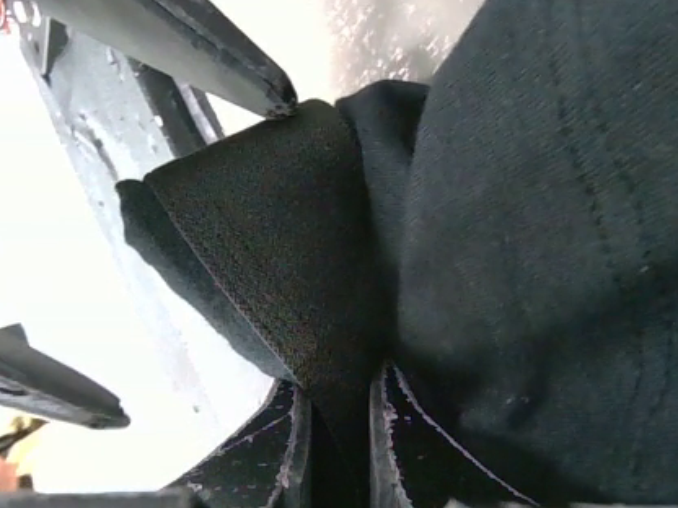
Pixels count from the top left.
the spot at pixel (96, 100) distance to camera (m) = 0.288
estimated depth of the spot at pixel (264, 347) (m) = 0.117
camera-to-spot at pixel (93, 189) distance (m) = 0.320
Euclidean the spot at pixel (435, 492)–the spot at pixel (199, 197) (m) = 0.068
direct distance the spot at pixel (264, 347)–the spot at pixel (93, 189) (m) = 0.235
measured depth of the spot at pixel (602, 274) (m) = 0.073
larger camera distance the spot at pixel (199, 197) or the spot at pixel (344, 448) = spot at pixel (199, 197)
